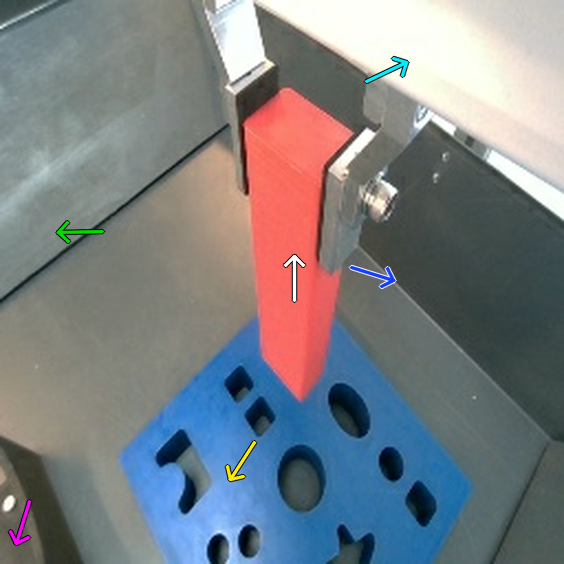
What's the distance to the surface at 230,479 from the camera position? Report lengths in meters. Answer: 0.31 m, roughly.
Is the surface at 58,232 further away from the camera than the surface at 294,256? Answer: Yes.
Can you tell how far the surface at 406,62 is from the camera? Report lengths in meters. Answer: Around 0.08 m.
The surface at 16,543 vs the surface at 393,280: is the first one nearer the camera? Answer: Yes.
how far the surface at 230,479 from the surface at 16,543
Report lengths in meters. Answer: I get 0.21 m.
